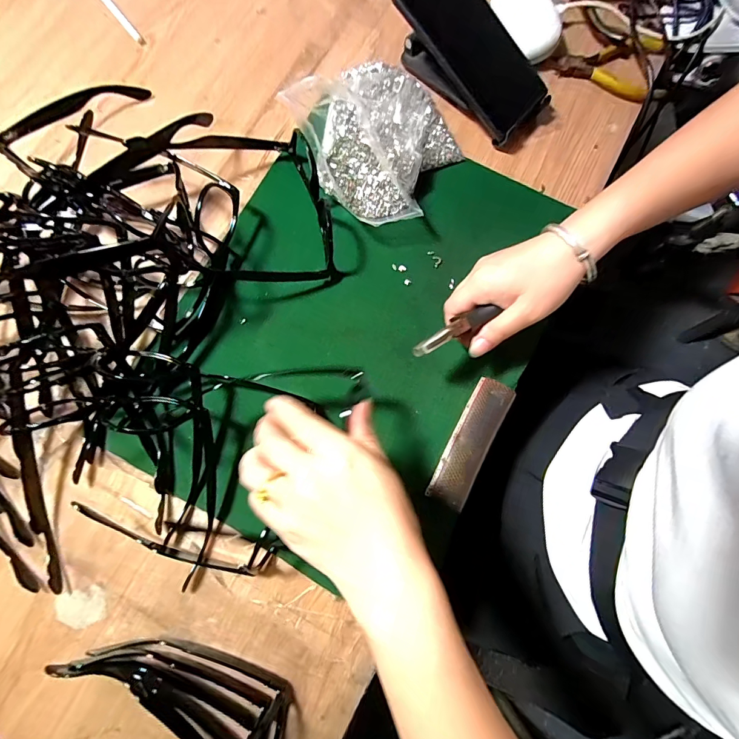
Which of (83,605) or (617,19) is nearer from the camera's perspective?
(83,605)

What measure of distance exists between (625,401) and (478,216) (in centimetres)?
23.5

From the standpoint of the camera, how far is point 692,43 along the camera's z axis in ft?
1.365

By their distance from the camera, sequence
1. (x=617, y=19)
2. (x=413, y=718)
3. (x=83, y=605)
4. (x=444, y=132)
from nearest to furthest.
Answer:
(x=413, y=718), (x=83, y=605), (x=444, y=132), (x=617, y=19)

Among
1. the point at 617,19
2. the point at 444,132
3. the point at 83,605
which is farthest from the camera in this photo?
the point at 617,19

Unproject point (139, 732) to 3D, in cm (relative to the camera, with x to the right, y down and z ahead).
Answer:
(-18.1, 28.5, 29.4)

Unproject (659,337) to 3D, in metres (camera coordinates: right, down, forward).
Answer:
(0.945, -0.105, 1.218)

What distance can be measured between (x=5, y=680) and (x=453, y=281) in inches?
19.84

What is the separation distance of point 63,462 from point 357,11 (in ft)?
1.857

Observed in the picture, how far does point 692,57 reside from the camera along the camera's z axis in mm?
429

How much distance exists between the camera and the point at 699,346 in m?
1.178

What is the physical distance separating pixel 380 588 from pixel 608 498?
0.241 metres

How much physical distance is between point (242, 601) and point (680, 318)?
144.1 centimetres

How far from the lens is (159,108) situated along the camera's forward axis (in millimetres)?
404

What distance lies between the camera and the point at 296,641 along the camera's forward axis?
0.306 metres

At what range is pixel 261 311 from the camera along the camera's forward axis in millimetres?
358

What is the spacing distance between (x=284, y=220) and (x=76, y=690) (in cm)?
44.4

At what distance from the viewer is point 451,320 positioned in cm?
30.7

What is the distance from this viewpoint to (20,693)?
29.8 cm

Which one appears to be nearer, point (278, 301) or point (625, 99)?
point (278, 301)

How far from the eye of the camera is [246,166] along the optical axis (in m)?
0.386

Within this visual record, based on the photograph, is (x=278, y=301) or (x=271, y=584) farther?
(x=278, y=301)

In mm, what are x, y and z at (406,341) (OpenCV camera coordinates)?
(35, -26, 353)
